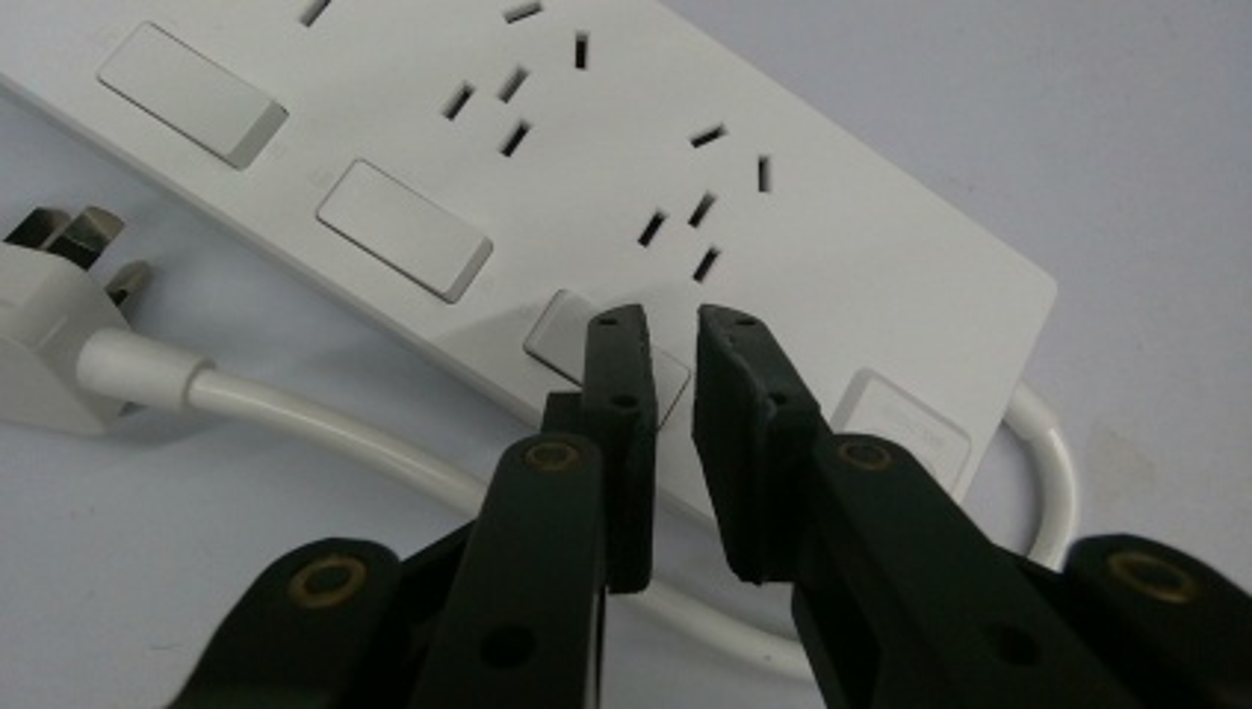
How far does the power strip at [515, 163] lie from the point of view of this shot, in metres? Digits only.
0.123
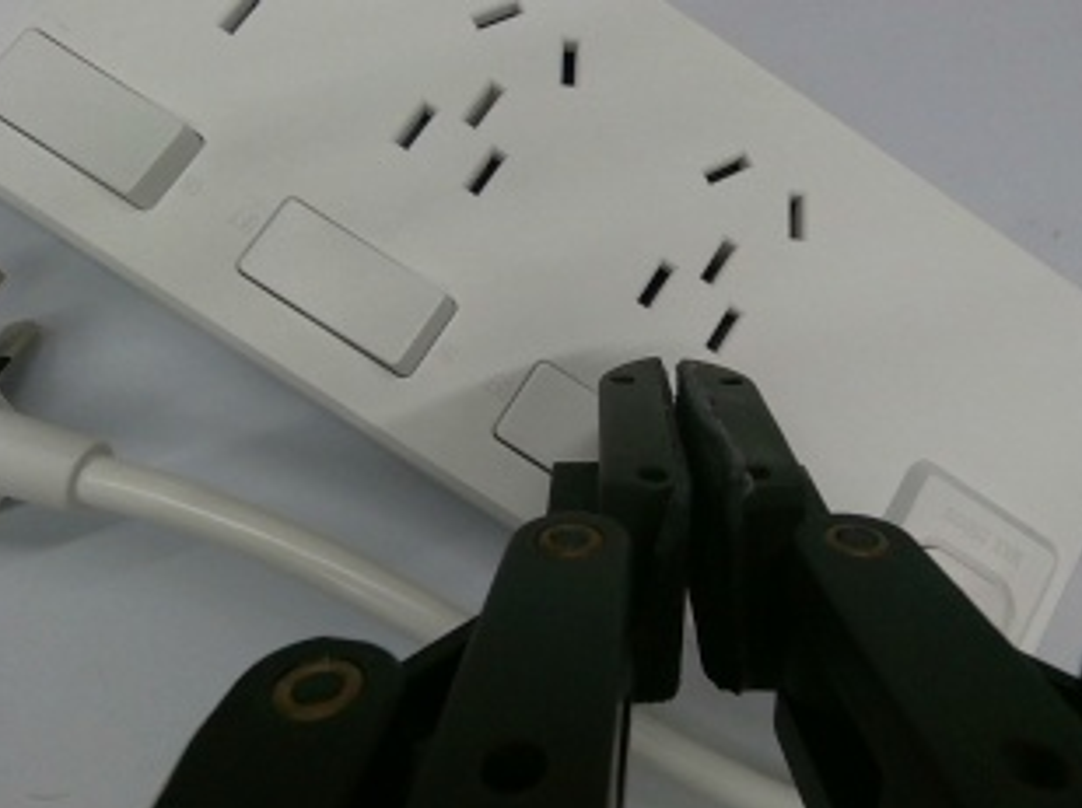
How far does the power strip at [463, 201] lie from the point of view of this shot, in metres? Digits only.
0.117
